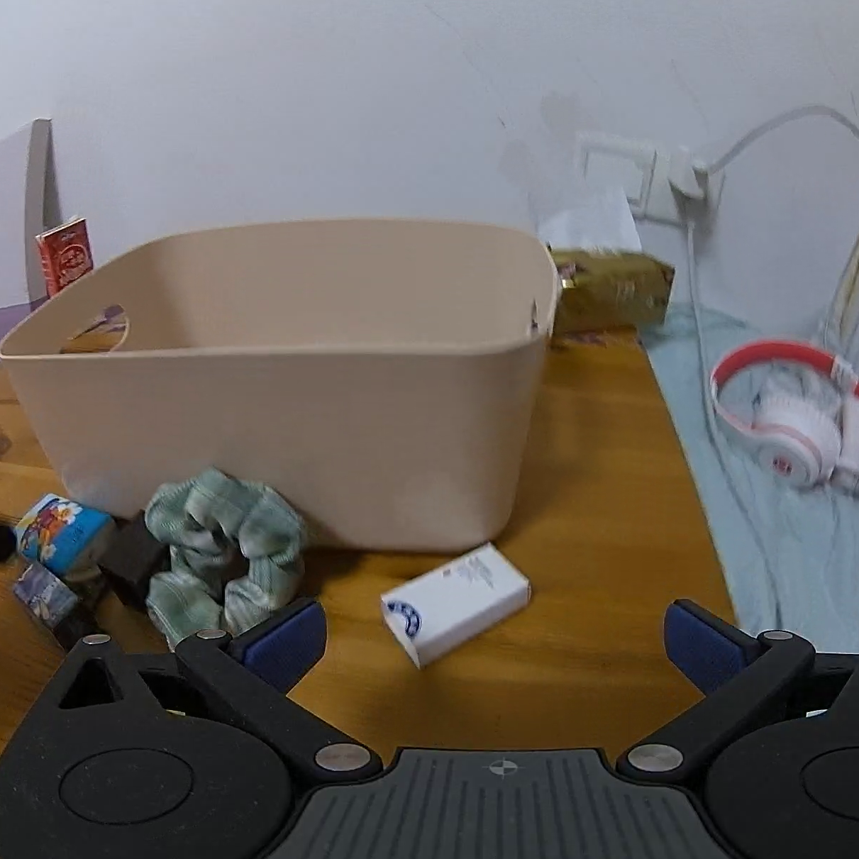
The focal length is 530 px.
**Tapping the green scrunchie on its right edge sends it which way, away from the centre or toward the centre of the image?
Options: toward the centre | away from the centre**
away from the centre

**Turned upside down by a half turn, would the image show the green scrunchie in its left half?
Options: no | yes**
no

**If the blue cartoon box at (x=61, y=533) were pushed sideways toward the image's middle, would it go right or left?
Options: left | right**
right

